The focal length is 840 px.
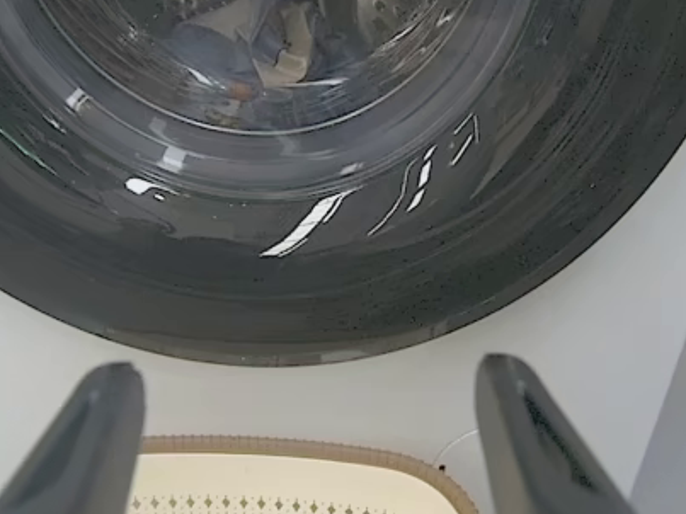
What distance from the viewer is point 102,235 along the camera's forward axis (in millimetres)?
437

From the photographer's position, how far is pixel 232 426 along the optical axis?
0.553 meters

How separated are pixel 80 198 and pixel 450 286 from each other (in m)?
0.201

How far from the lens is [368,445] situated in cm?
56.9

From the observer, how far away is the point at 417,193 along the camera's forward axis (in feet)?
1.414

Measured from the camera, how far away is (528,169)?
41.4cm

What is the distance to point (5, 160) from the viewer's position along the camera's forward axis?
0.417m

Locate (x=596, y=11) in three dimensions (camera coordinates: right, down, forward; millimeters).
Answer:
(114, -111, 374)

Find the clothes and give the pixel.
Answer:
[261,48]

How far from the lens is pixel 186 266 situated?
1.460 ft

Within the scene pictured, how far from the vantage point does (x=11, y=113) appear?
419 millimetres

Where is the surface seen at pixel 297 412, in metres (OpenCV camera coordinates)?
(-0.031, 0.104, 0.551)

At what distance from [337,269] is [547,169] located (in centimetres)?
12.0
